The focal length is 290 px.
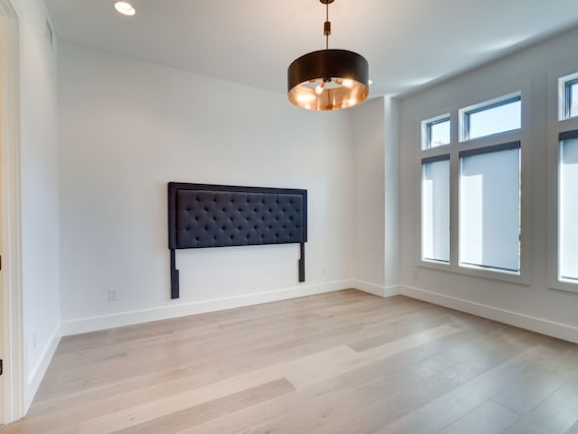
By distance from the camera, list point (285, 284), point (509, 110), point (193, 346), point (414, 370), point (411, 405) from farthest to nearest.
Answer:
1. point (285, 284)
2. point (509, 110)
3. point (193, 346)
4. point (414, 370)
5. point (411, 405)

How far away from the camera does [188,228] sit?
11.0ft

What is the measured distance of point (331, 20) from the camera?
8.28 ft

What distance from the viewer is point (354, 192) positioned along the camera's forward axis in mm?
4709

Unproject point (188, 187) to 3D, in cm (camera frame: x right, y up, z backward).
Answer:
(-115, 34, -336)

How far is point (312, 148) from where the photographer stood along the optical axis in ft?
14.3

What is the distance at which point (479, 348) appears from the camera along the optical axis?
103 inches

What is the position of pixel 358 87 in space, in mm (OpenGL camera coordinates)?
(500, 933, -2116)

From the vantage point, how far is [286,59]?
125 inches

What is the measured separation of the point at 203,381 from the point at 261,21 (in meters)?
2.93

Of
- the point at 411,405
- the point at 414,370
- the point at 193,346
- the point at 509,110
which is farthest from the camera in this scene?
the point at 509,110

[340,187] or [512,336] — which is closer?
[512,336]

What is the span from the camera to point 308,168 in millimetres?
4319

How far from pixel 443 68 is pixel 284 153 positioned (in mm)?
2151

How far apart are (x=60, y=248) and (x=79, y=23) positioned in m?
2.07

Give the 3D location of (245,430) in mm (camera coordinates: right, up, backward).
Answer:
(-241, -1180, -1622)

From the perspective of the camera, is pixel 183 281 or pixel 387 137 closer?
pixel 183 281

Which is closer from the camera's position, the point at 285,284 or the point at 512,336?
the point at 512,336

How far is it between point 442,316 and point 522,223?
1.32m

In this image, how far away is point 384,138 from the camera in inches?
166

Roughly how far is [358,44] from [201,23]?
1.48 metres

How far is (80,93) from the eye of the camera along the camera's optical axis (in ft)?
9.63

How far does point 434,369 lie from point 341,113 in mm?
3658
